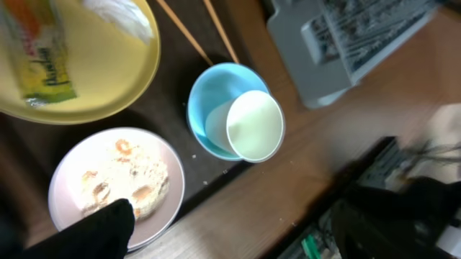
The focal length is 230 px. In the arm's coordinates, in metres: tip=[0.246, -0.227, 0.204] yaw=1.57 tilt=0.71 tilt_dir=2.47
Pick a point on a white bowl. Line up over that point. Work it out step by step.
White bowl: at (65, 200)
Spot straight below the gripper: (150, 170)
Offset right in the picture ≈ -0.077 m
Offset up in the picture ≈ -0.023 m
Picture right, in the arm's axes = (cos(yaw), sin(yaw)) = (cos(1.57), sin(1.57)) = (0.001, 1.000)
Picture up, in the arm's axes = (-sin(yaw), cos(yaw)) = (-1.000, 0.001)
Move = offset right × picture right + offset up × picture up = -0.077 × (0.001, 1.000) + (-0.023) × (-1.000, 0.001) = (0.023, -0.077) m
Goal = tip + move = (0.246, -0.227) + (0.023, -0.077) = (0.269, -0.304) m
Length of the move = √(0.023² + (-0.077)²) = 0.080 m
Lined up already (within 0.02 m)? 0.080 ≥ 0.02, so no
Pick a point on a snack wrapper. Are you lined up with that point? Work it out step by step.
Snack wrapper: at (31, 21)
Spot straight below the gripper: (150, 170)
Offset right in the picture ≈ -0.117 m
Offset up in the picture ≈ 0.149 m
Picture right, in the arm's axes = (cos(yaw), sin(yaw)) = (cos(1.57), sin(1.57)) = (0.001, 1.000)
Picture up, in the arm's axes = (-sin(yaw), cos(yaw)) = (-1.000, 0.001)
Move = offset right × picture right + offset up × picture up = -0.117 × (0.001, 1.000) + 0.149 × (-1.000, 0.001) = (-0.149, -0.117) m
Goal = tip + move = (0.246, -0.227) + (-0.149, -0.117) = (0.097, -0.344) m
Length of the move = √((-0.149)² + (-0.117)²) = 0.189 m
Lined up (within 0.02 m)? 0.189 ≥ 0.02, so no
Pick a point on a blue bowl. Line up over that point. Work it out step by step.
Blue bowl: at (227, 79)
Spot straight below the gripper: (150, 170)
Offset right in the picture ≈ 0.095 m
Offset up in the picture ≈ 0.119 m
Picture right, in the arm's axes = (cos(yaw), sin(yaw)) = (cos(1.57), sin(1.57)) = (0.001, 1.000)
Picture up, in the arm's axes = (-sin(yaw), cos(yaw)) = (-1.000, 0.001)
Move = offset right × picture right + offset up × picture up = 0.095 × (0.001, 1.000) + 0.119 × (-1.000, 0.001) = (-0.119, 0.095) m
Goal = tip + move = (0.246, -0.227) + (-0.119, 0.095) = (0.127, -0.132) m
Length of the move = √((-0.119)² + 0.095²) = 0.152 m
Lined up already (within 0.02 m)? 0.152 ≥ 0.02, so no
